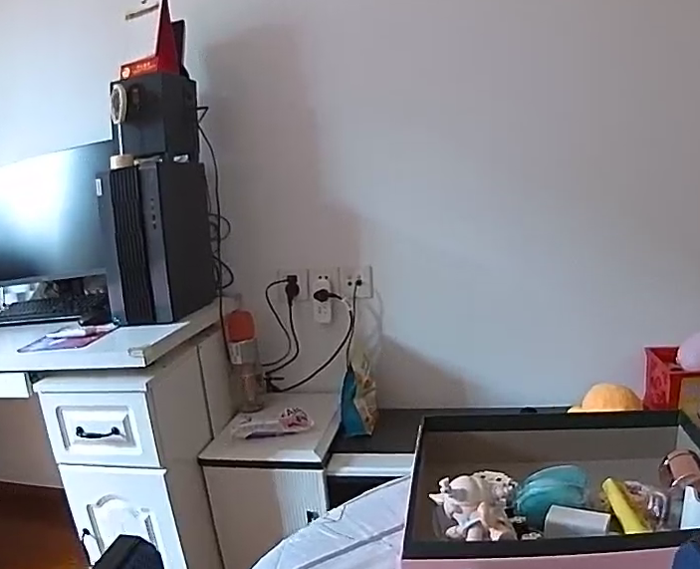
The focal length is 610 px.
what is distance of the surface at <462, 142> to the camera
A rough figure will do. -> That's 153 centimeters.
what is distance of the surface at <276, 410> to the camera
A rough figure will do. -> That's 156 centimeters.
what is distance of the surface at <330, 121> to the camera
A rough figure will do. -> That's 158 centimeters.
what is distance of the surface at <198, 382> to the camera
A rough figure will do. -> That's 140 centimeters.
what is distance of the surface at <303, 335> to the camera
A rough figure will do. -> That's 165 centimeters.
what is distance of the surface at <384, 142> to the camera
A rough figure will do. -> That's 156 centimeters.
